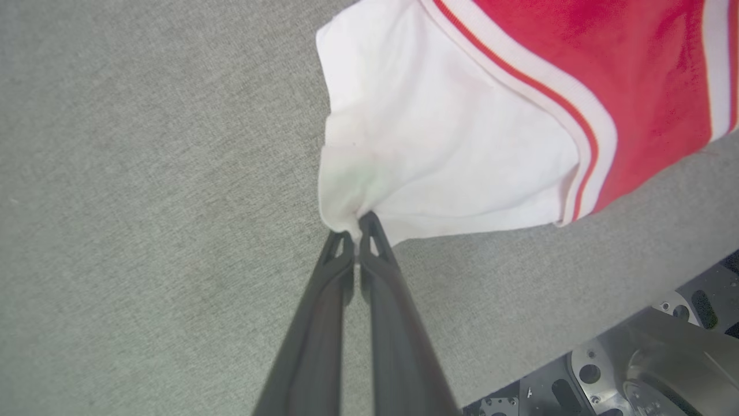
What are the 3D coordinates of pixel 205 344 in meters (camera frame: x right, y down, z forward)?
(-0.091, 0.080, 0.154)

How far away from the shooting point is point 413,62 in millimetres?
135

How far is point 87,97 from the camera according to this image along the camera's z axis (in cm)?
14.8

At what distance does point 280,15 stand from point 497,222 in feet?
0.504

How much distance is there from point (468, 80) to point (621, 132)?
7.8 centimetres

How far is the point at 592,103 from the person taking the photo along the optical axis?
130mm

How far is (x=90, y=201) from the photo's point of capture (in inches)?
5.89

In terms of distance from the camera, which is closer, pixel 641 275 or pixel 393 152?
pixel 393 152

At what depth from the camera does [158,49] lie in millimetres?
144

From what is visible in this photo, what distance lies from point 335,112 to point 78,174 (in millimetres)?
148

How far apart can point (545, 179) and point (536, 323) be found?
8.3 centimetres

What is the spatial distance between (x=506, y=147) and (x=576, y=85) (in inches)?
1.76

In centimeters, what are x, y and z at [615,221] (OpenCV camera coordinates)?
(13.6, 1.2, 15.1)

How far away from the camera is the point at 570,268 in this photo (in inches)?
6.04

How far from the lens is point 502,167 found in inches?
5.31

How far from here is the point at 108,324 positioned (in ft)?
0.505

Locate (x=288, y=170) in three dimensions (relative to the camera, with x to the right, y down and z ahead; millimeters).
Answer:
(-40, -15, 144)

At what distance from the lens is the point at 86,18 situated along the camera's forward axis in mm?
147

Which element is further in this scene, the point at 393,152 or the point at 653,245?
the point at 653,245

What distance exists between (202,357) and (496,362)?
0.546 feet
